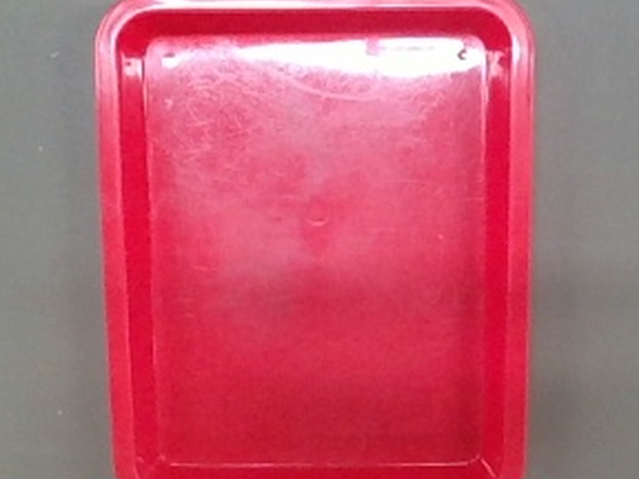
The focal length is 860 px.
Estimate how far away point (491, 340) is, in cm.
55.6
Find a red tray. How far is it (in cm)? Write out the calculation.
Location: (318, 149)
Edge pixels: (105, 254), (529, 250)
Apparent size = √((529 - 105)² + (254 - 250)²) = 424 px
Actual size ≈ 26.2 cm
Depth = focal length × actual size / apparent size = 860 × 26.2 / 424 = 53.1 cm
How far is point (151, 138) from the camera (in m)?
0.55
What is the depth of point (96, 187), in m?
0.56
